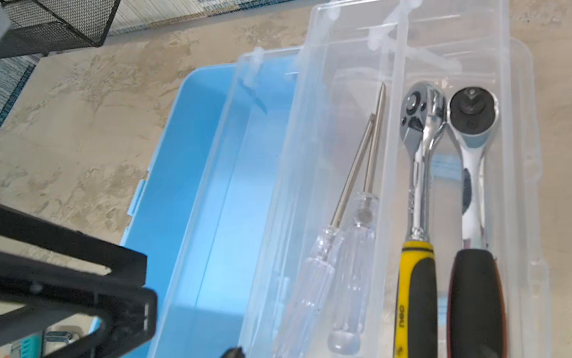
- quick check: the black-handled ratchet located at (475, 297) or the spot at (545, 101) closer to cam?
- The nearer to the camera, of the black-handled ratchet located at (475, 297) and the spot at (545, 101), is the black-handled ratchet located at (475, 297).
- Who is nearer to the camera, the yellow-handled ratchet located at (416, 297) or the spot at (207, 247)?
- For the yellow-handled ratchet located at (416, 297) versus the spot at (207, 247), closer to the camera is the yellow-handled ratchet located at (416, 297).
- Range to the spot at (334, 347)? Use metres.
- The distance between the camera and the spot at (334, 347) comes out to 0.158 meters.
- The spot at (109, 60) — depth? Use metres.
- From the viewpoint of this photo, the spot at (109, 60) is 0.647 meters away.
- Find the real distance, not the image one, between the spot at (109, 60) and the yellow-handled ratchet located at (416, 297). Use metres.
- The vector from the spot at (109, 60) to the yellow-handled ratchet located at (416, 297) has a length of 0.652 meters.
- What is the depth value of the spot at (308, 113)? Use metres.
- The spot at (308, 113) is at a depth of 0.220 meters.
